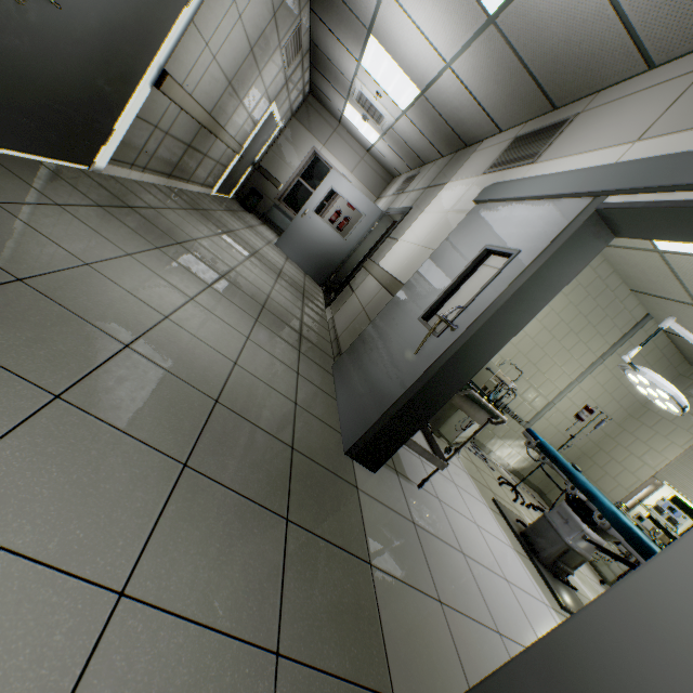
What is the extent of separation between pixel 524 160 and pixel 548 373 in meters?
3.55

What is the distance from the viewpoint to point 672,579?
803 mm

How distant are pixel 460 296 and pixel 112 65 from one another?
3.16m

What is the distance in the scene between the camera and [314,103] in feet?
29.5

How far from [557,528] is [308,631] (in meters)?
3.16

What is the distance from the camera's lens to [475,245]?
272cm

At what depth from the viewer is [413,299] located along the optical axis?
10.0ft

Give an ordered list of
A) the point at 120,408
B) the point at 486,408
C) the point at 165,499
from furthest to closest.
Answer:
the point at 486,408 → the point at 120,408 → the point at 165,499

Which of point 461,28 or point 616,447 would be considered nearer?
point 461,28

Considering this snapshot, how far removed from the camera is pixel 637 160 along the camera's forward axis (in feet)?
5.86

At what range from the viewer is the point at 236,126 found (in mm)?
5891

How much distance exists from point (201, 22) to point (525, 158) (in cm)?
326

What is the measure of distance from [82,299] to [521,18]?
3774 millimetres

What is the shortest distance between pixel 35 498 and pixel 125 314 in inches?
45.5

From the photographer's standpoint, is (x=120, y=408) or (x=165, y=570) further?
(x=120, y=408)

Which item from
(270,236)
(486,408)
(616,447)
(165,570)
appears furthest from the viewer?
(270,236)

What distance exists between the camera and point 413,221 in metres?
5.06

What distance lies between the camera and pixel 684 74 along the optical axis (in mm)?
2072

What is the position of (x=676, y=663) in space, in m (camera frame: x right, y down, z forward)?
(0.69, 0.66, 0.73)

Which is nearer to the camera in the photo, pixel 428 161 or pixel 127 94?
pixel 127 94

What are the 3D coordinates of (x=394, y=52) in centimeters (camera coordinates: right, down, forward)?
(63, -382, 450)

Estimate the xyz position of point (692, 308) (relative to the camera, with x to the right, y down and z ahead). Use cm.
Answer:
(432, -48, 433)

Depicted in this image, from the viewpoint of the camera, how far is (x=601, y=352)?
548 centimetres
